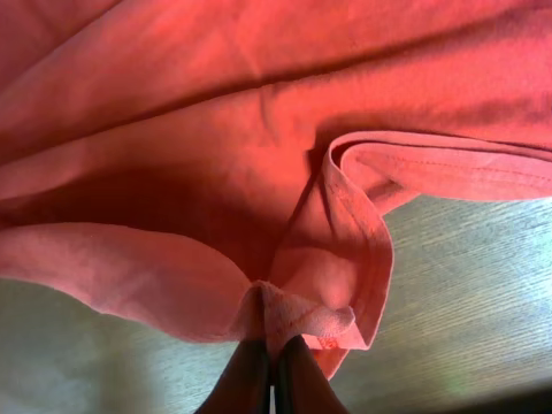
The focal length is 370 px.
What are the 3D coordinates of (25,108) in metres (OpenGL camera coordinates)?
(-0.178, 0.070, -0.260)

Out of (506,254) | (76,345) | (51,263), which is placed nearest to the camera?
(506,254)

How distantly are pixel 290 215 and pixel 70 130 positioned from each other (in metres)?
0.165

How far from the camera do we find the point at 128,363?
0.312 meters

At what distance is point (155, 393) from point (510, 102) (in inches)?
13.05

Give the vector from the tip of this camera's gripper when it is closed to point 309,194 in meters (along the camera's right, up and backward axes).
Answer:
(0.022, 0.042, -0.136)

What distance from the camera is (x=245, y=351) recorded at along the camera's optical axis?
0.246 ft

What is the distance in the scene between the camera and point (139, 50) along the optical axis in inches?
9.13

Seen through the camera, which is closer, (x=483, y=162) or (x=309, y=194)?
(x=483, y=162)

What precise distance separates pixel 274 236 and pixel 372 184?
0.232ft

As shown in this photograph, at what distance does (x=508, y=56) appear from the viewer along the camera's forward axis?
0.616ft

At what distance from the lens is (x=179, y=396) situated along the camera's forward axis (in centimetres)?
31.0

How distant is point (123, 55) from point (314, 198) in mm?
151

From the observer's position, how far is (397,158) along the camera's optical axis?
20.2cm

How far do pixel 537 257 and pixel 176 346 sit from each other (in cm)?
25.9

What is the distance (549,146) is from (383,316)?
0.139m

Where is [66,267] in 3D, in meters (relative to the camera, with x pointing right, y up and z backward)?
(-0.146, -0.042, -0.256)

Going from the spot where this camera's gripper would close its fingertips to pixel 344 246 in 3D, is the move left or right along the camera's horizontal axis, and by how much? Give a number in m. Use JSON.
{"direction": "right", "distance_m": 0.043}

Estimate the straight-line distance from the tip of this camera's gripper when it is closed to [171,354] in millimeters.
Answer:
237

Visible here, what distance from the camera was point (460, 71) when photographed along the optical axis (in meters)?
0.193

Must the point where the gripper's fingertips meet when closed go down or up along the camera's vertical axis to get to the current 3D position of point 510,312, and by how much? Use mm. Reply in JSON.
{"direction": "down", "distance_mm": 31}

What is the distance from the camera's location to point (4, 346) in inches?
13.30

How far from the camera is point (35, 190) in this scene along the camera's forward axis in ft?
0.876

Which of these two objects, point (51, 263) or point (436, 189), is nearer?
point (436, 189)

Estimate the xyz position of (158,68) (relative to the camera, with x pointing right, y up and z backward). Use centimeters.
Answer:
(-7.4, 8.7, -23.3)

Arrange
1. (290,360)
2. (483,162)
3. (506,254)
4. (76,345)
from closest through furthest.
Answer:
(290,360) → (483,162) → (506,254) → (76,345)

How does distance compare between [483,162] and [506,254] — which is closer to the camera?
[483,162]
